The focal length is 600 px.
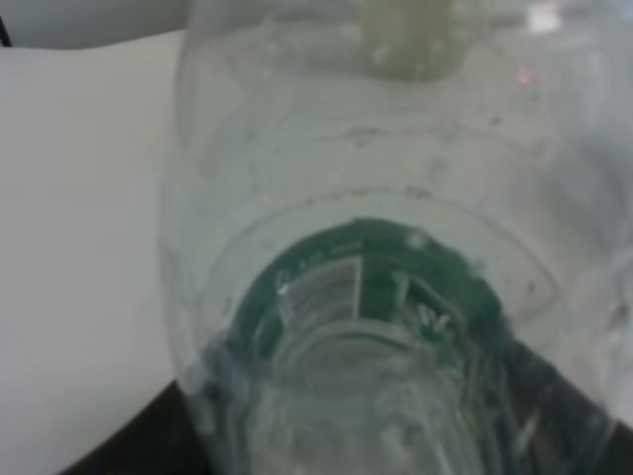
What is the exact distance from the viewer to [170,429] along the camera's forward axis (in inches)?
3.46

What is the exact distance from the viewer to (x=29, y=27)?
0.31 metres

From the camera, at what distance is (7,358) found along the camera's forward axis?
0.478 ft

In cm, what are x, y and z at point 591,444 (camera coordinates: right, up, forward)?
(3.6, -2.7, 8.1)

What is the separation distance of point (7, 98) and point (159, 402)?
192 mm

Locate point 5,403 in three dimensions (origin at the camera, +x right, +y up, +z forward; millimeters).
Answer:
(-71, -36, 136)

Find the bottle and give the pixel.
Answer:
(376,248)

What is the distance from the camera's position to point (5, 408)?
13.5cm

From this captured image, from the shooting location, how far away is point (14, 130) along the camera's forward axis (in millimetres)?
223

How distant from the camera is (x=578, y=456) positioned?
0.256 ft

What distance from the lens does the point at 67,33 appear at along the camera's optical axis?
1.040ft

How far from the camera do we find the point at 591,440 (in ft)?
0.27
